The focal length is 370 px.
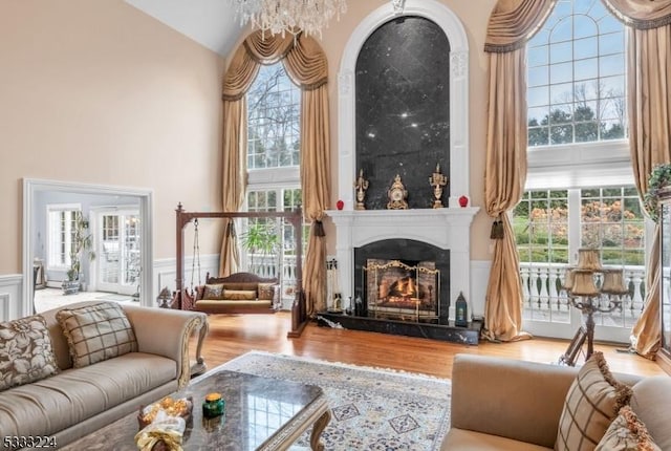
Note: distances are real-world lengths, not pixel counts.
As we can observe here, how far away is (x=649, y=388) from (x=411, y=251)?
13.0 feet

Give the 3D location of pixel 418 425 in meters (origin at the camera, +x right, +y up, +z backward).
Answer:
(0.62, -1.48, -2.78)

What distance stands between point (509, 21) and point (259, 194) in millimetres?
4683

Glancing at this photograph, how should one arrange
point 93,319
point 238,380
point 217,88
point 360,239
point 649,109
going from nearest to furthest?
point 238,380, point 93,319, point 649,109, point 360,239, point 217,88

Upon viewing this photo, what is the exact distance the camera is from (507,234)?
4836mm

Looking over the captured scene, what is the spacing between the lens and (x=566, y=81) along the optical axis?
484 centimetres

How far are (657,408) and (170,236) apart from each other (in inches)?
234

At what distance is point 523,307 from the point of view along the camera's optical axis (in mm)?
4984

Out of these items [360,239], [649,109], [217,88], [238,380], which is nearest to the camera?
[238,380]

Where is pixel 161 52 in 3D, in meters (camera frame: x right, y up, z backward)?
(-2.65, 2.63, -5.71)

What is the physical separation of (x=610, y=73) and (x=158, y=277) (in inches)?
265

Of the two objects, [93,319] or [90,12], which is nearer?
[93,319]

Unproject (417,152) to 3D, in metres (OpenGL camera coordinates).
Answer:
(1.19, 1.05, -5.40)

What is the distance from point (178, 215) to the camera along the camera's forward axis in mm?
5527

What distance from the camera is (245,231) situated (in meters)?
6.93

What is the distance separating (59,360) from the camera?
283 cm

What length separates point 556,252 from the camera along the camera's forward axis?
491 centimetres

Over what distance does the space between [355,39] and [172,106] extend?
120 inches

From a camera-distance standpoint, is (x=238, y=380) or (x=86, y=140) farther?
(x=86, y=140)

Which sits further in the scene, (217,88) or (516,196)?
(217,88)

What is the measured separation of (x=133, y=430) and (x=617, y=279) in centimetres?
362

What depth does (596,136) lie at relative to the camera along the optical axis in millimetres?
4691

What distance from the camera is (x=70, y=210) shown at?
30.7 feet
